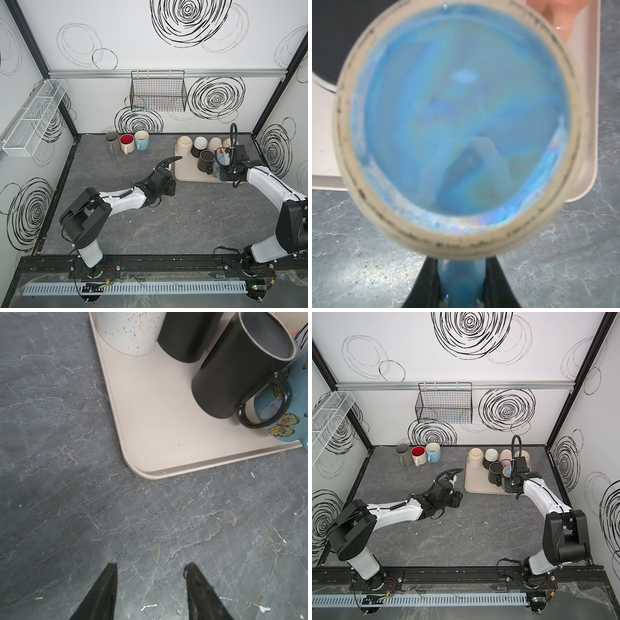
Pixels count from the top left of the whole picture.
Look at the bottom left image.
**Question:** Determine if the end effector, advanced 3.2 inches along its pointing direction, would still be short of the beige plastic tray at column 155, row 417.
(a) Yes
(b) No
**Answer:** a

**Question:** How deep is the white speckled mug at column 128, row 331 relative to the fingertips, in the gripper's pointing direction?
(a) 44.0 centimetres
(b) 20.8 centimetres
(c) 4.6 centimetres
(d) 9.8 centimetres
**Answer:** b

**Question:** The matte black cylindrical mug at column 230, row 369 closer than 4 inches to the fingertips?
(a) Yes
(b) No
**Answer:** b

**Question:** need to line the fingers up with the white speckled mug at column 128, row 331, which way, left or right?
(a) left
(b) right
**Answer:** a

